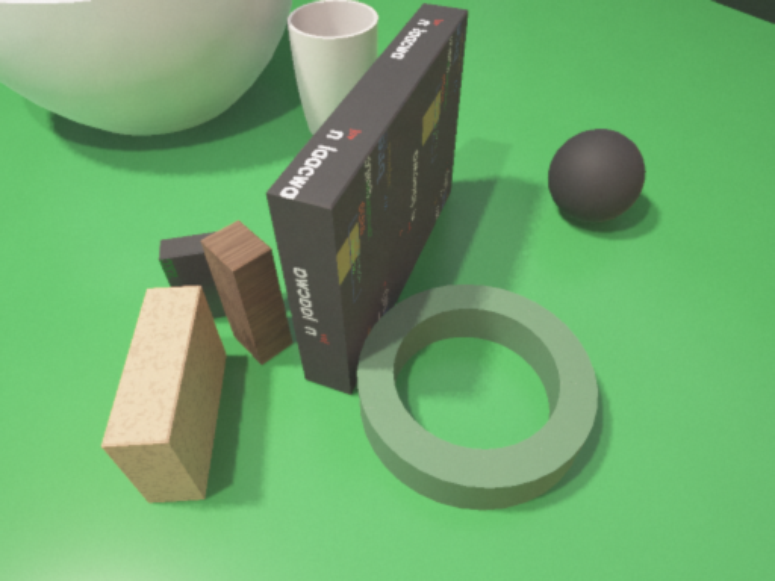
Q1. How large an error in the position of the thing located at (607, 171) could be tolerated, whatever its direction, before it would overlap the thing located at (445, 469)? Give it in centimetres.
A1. 8

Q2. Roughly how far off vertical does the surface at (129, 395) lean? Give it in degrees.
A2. 90

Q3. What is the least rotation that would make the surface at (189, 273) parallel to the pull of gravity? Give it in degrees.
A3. 0

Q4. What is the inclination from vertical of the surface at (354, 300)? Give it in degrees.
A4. 0

